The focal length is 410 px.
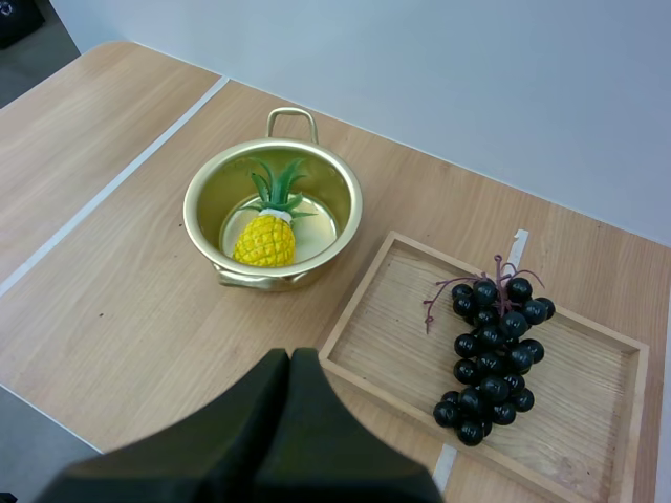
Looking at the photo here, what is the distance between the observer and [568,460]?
32.9 cm

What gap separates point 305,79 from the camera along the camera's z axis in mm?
518

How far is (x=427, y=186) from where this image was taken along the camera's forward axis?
0.490 m

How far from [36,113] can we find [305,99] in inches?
14.06

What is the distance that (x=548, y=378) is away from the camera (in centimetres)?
36.3

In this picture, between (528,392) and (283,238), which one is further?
(283,238)

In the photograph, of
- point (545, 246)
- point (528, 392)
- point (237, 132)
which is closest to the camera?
point (528, 392)

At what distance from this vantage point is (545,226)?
46.3 cm

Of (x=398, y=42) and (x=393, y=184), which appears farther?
(x=393, y=184)

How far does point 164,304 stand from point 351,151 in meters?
0.286

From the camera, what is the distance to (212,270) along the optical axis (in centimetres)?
42.0

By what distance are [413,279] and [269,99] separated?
1.094 feet

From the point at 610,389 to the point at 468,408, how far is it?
5.90 inches

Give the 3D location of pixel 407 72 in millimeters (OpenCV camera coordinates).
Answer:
(75, -200, 441)

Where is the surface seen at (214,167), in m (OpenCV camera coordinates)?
(-0.123, -0.088, 0.404)

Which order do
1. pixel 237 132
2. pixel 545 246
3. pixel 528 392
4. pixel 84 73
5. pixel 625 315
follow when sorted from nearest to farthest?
pixel 528 392 → pixel 625 315 → pixel 545 246 → pixel 237 132 → pixel 84 73

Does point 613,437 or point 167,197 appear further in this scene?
point 167,197

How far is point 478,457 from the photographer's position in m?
0.326

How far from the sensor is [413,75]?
1.448 feet

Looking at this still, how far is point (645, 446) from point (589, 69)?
0.330 meters

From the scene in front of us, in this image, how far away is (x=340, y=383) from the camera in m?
0.358

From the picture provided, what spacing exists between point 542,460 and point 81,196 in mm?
537

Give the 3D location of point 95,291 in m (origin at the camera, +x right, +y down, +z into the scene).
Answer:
(-0.242, 0.036, 0.403)
